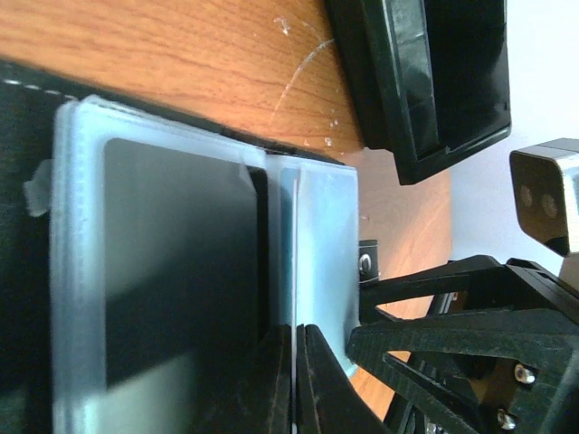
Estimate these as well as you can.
How much distance separates the camera from point [320, 28]?
A. 34 cm
B. 17 cm
B. 17 cm
Taking 40 cm as the threshold, is point [400, 146] beyond it from the camera?
A. No
B. Yes
A. No
Depth-wise, point [37, 109] or point [406, 97]: which comes first?
A. point [406, 97]
B. point [37, 109]
B. point [37, 109]
how about point [30, 289], is it farther than 15 cm from the camera
A. Yes
B. No
B. No
Which is nearer in depth, point [99, 273] or point [494, 400]?
A. point [99, 273]
B. point [494, 400]
A. point [99, 273]
Determine the distance from point [99, 273] to point [37, 109].
A. 7 cm
B. 3 cm
B. 3 cm
